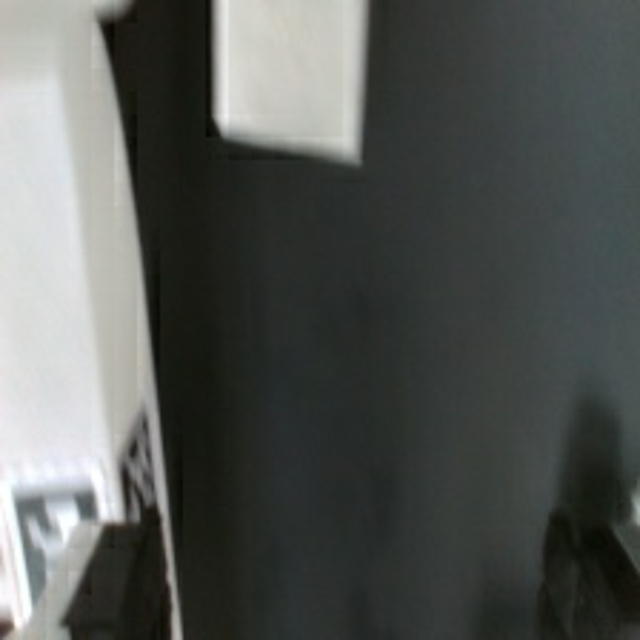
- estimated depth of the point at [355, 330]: 14 centimeters
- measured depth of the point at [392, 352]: 14 centimeters
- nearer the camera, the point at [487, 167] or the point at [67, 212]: the point at [67, 212]
